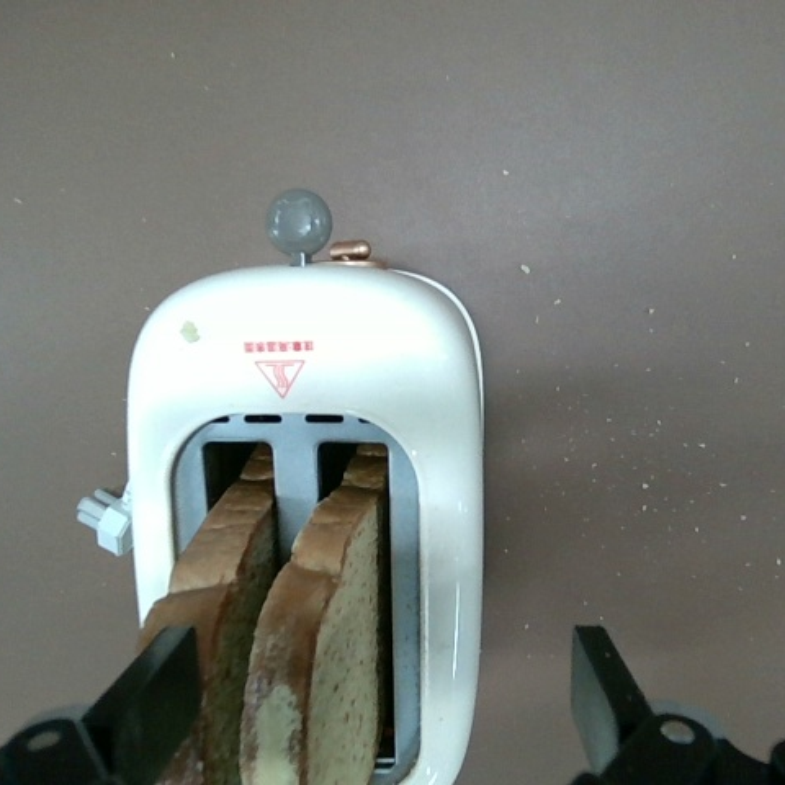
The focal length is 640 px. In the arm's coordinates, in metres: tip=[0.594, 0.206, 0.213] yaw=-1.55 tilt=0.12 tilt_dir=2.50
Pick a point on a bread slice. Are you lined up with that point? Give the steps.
Bread slice: pixel (311, 728)
Where the gripper would land: (410, 543)
Offset right in the image ~ -0.019 m
Offset up in the image ~ -0.022 m
Image right, in the arm's axes = (cos(yaw), sin(yaw)) = (cos(-1.55), sin(-1.55)) = (0.021, -1.000)
Image up, in the arm's axes = (-sin(yaw), cos(yaw)) = (1.000, 0.021)
Move = offset right * image right + offset up * image up = -0.019 * (0.021, -1.000) + (-0.022) * (1.000, 0.021) = (-0.022, 0.019) m
Target = tip + move = (0.594, 0.206) + (-0.022, 0.019) = (0.572, 0.225) m
Distance to move = sqrt((-0.022)**2 + 0.019**2) = 0.029 m
Lined up (within 0.02 m)? 0.029 >= 0.02, so no
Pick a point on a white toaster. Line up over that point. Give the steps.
White toaster: pixel (308, 358)
Where the gripper would land: (410, 543)
Offset right in the image ~ -0.033 m
Offset up in the image ~ 0.066 m
Image right, in the arm's axes = (cos(yaw), sin(yaw)) = (cos(-1.55), sin(-1.55)) = (0.021, -1.000)
Image up, in the arm's axes = (-sin(yaw), cos(yaw)) = (1.000, 0.021)
Move = offset right * image right + offset up * image up = -0.033 * (0.021, -1.000) + 0.066 * (1.000, 0.021) = (0.065, 0.034) m
Target = tip + move = (0.594, 0.206) + (0.065, 0.034) = (0.659, 0.240) m
Distance to move = sqrt(0.065**2 + 0.034**2) = 0.073 m
Lined up to begin with (within 0.02 m)? 0.073 >= 0.02, so no
